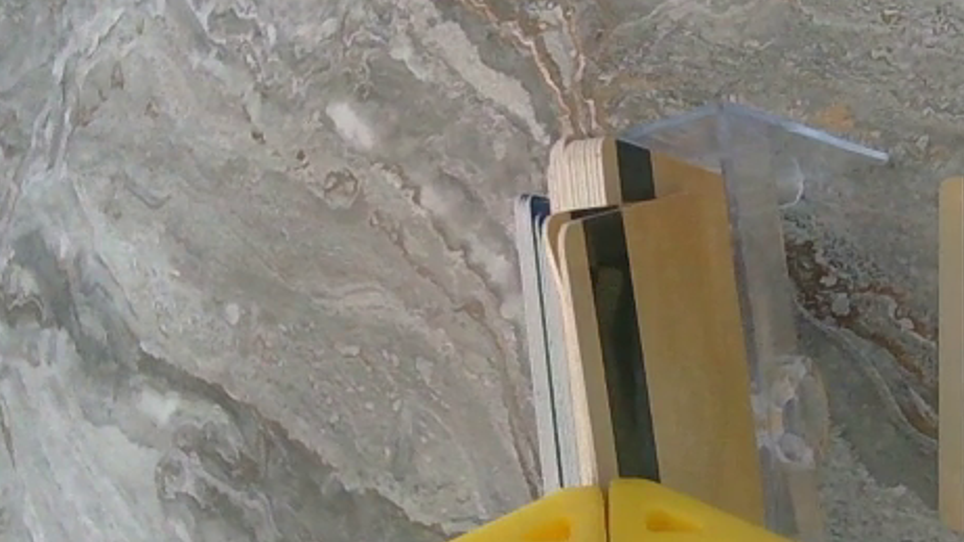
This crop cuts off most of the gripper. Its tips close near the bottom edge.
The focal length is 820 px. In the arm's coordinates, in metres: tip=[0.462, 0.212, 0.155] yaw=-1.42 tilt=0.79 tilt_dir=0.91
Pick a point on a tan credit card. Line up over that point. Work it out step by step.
Tan credit card: pixel (691, 342)
Going straight down, the gripper lands at: (731, 475)
Error right in the image: about -0.004 m
Error up in the image: about 0.020 m
Image right, in the arm's axes = (cos(yaw), sin(yaw)) = (cos(-1.42), sin(-1.42)) = (0.150, -0.989)
Image up, in the arm's axes = (-sin(yaw), cos(yaw)) = (0.989, 0.150)
Move = error right * image right + error up * image up = -0.004 * (0.150, -0.989) + 0.020 * (0.989, 0.150) = (0.019, 0.007) m
Target = tip + move = (0.462, 0.212) + (0.019, 0.007) = (0.481, 0.219) m
Distance to move = sqrt(0.019^2 + 0.007^2) = 0.02025 m
Lined up before moving (within 0.02 m)? 0.02025 >= 0.02, so no
